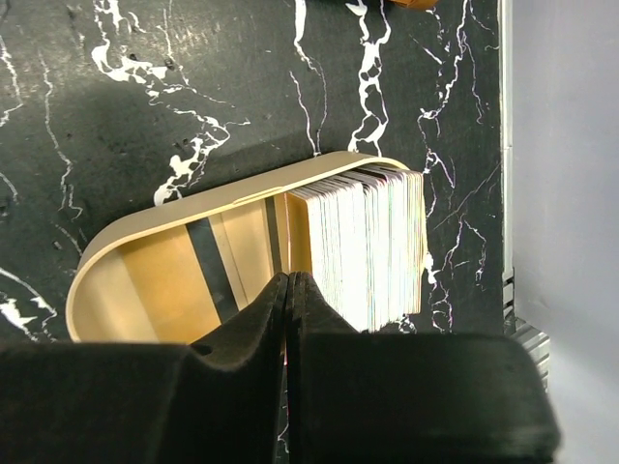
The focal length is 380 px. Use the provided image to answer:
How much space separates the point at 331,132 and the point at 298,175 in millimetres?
53

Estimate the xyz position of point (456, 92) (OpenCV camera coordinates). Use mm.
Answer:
(102, -99, 262)

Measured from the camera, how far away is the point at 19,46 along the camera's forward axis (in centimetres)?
15.7

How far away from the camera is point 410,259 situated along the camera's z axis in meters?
0.209

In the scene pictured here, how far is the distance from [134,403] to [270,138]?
0.647 feet

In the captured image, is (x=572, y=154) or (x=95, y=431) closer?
(x=95, y=431)

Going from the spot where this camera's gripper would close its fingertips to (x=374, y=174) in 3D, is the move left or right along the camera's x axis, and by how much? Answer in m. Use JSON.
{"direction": "right", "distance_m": 0.041}

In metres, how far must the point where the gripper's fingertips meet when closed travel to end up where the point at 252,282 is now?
0.087

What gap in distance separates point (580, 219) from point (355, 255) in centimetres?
24.2

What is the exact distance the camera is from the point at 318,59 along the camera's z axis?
0.697 feet

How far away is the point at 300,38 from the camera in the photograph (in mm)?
205

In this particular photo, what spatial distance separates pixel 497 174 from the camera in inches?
11.98

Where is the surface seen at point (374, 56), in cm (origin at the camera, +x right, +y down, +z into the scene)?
(3.9, -10.7, 22.7)

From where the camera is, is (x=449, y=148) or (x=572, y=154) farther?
(x=572, y=154)

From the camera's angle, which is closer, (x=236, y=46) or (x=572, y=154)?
(x=236, y=46)

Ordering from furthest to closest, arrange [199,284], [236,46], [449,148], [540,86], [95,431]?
[540,86] → [449,148] → [199,284] → [236,46] → [95,431]

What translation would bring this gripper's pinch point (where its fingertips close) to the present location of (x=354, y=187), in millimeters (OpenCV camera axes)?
(29, -40, 31)

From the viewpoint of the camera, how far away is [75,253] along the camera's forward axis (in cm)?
18.9

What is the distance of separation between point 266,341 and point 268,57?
0.553 ft

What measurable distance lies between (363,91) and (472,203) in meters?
0.136

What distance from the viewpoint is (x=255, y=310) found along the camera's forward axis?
3.92 inches

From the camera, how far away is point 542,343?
41.5 centimetres

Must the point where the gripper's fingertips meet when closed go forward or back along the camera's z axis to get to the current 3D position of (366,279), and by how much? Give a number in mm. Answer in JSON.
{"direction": "forward", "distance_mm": 49}

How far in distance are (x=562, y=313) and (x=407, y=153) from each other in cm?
26.0

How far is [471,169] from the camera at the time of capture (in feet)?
0.952

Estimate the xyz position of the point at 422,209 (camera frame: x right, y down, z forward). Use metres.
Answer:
(0.061, -0.014, 0.206)

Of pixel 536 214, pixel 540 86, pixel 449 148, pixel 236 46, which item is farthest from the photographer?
pixel 536 214
